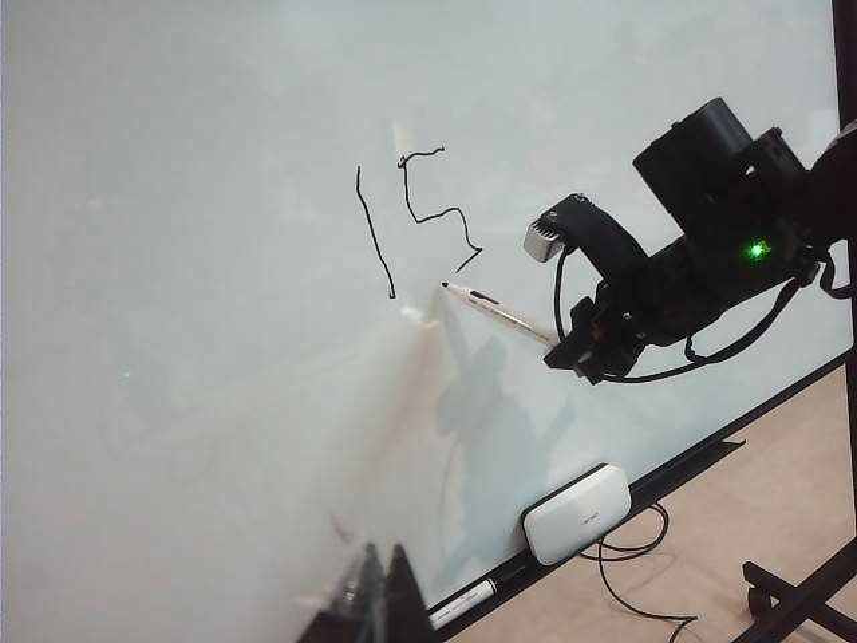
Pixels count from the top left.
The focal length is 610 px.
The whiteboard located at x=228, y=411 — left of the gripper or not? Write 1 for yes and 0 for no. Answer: 1
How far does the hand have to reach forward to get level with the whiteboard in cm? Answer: Approximately 33.0 cm.
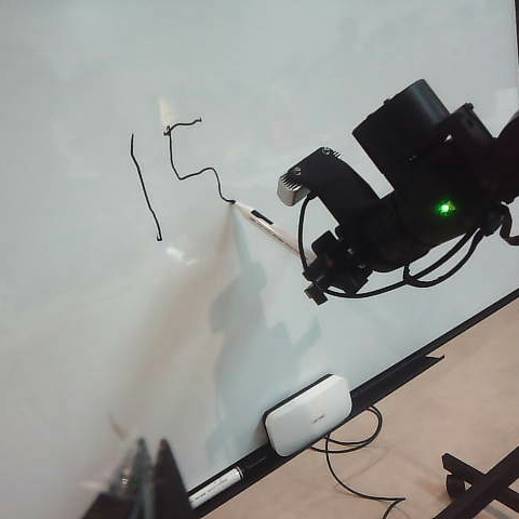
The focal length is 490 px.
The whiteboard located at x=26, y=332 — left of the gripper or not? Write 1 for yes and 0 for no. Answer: 1
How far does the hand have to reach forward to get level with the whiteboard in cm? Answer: Approximately 33.0 cm.
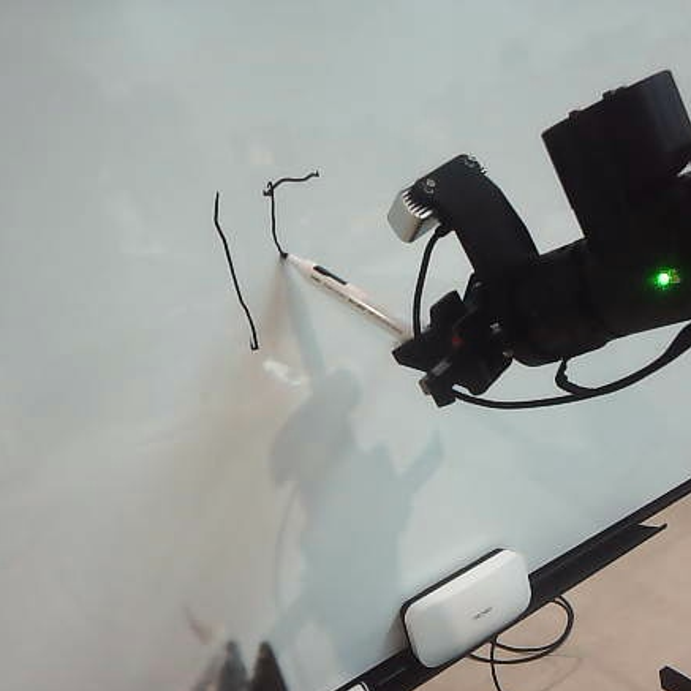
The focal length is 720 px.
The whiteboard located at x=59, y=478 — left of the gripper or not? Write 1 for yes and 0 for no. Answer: 1
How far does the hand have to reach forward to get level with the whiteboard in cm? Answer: Approximately 33.2 cm.
